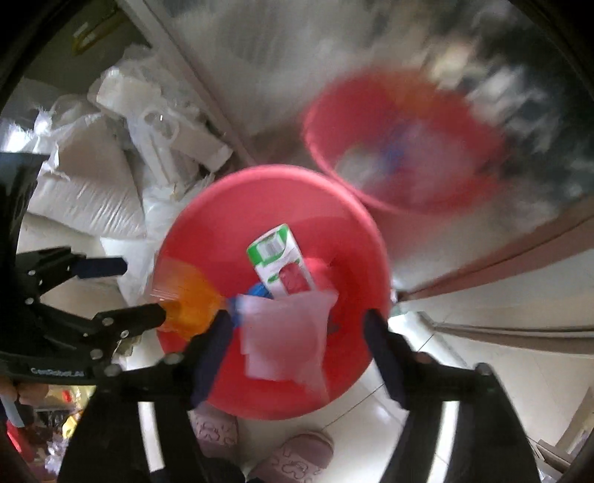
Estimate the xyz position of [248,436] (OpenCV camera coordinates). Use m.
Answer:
(-0.101, 0.368, 0.321)

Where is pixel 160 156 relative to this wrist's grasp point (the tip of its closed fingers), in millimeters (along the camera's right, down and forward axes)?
(-185, -160, 105)

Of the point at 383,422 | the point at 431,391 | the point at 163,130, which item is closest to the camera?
the point at 431,391

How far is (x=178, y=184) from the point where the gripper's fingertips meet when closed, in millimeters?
269

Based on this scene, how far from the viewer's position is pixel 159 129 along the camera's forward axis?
0.21m

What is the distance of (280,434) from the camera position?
319 mm

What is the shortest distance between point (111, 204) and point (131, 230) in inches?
2.25

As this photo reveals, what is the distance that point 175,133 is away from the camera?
0.719ft

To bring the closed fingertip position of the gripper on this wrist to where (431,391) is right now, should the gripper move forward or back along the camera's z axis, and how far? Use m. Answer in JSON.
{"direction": "back", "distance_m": 0.075}

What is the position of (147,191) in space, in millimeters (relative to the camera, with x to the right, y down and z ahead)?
(-229, -90, 272)

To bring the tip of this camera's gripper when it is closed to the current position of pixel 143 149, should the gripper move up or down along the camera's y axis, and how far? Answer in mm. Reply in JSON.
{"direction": "up", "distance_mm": 169}

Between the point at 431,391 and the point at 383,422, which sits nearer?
the point at 431,391

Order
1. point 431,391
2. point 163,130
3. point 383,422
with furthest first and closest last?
point 383,422
point 163,130
point 431,391

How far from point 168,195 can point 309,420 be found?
0.45 meters

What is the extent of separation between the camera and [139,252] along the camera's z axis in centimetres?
30.0

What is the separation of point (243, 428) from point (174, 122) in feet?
1.72

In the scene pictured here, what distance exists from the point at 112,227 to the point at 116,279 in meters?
0.10

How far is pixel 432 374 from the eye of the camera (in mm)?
61

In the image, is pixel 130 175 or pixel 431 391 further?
pixel 130 175

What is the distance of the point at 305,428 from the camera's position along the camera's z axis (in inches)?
12.59

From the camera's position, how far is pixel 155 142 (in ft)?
0.71

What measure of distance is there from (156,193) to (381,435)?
565mm

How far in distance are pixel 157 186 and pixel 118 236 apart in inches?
4.20

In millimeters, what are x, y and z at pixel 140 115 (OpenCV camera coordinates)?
(-196, -167, 185)

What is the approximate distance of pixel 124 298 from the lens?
299 mm

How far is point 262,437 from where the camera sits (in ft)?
1.04
